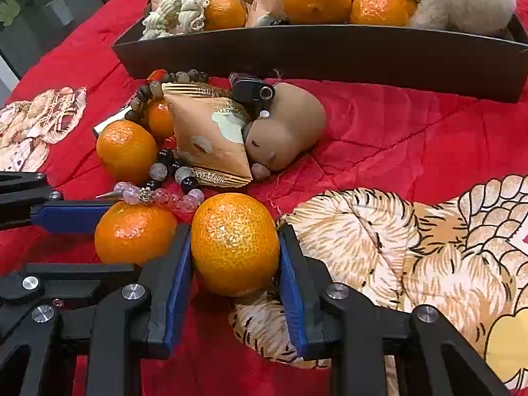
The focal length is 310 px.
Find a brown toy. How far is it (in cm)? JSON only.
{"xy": [286, 126], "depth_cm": 13.9}
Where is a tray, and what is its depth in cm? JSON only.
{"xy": [326, 52], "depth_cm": 16.6}
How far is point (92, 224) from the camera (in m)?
0.149
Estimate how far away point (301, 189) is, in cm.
14.1
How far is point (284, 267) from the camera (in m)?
0.097
